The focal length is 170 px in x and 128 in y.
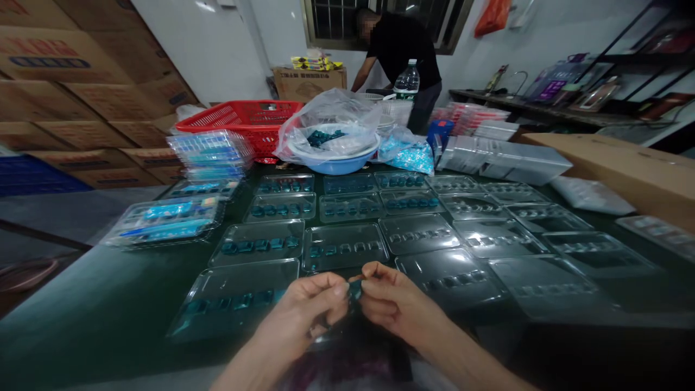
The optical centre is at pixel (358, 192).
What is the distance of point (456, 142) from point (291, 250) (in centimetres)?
63.1

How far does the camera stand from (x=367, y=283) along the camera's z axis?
20.0 centimetres

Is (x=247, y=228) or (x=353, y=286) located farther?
(x=247, y=228)

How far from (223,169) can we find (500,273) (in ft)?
2.299

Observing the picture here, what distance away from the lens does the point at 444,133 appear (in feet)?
2.091

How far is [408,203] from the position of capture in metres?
0.439

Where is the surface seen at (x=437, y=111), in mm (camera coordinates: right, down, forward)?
(431, -587, 939)

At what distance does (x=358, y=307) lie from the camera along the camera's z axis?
197 millimetres

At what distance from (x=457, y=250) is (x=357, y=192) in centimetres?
28.3

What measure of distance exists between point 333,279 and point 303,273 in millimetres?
101

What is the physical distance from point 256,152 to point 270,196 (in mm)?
224

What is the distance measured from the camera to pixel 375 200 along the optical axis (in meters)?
0.448

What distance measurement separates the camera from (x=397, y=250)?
32.4 centimetres

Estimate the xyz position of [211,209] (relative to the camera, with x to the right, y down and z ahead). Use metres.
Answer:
(-0.303, 0.050, 0.354)

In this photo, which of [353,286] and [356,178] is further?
[356,178]

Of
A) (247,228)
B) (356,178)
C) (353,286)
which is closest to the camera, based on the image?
(353,286)

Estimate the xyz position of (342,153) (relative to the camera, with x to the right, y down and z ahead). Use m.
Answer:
(-0.039, -0.123, 0.412)

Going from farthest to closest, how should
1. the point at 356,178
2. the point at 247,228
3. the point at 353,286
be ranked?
the point at 356,178 → the point at 247,228 → the point at 353,286

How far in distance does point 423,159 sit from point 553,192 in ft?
1.301

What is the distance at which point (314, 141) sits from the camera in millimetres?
519

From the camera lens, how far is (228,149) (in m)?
0.460

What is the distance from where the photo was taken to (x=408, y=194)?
0.473 meters
